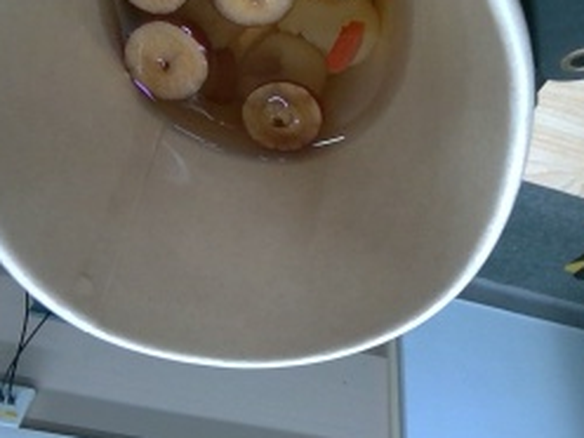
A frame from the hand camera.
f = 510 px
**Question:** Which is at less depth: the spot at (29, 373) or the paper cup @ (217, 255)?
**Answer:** paper cup @ (217, 255)

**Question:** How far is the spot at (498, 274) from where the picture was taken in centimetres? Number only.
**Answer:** 169.7

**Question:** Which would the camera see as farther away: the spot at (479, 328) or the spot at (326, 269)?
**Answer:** spot at (479, 328)

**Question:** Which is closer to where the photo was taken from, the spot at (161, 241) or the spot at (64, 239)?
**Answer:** spot at (64, 239)

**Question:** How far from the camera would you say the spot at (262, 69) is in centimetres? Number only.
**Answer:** 12.8

